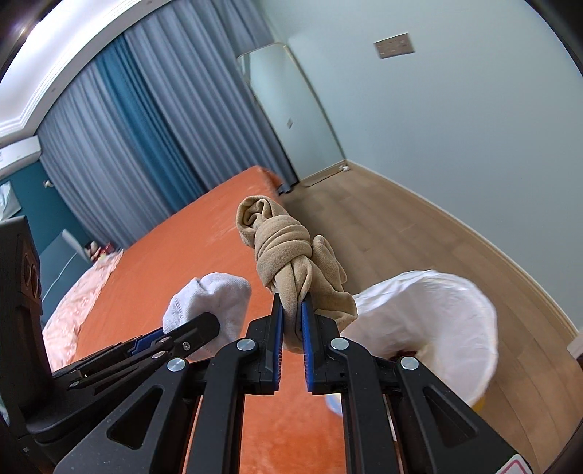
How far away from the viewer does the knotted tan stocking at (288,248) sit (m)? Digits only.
0.122
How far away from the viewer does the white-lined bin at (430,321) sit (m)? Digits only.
0.365
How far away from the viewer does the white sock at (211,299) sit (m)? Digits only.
0.149
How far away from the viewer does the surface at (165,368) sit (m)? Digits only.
0.062
